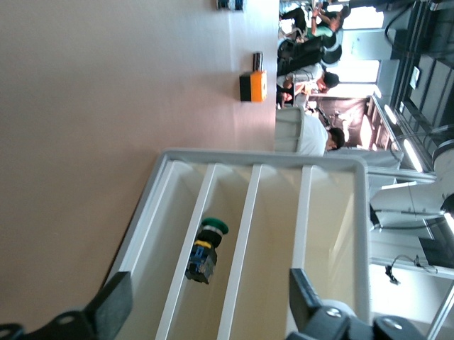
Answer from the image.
**Please tell me how long the button at (x=206, y=248) is. Answer in cm. Roughly is fine. Leave out the unit.**
8

**Find the distance between the button at (x=206, y=248) and the camera. Answer in cm. Roughly is fine. Leave out the unit.**
34

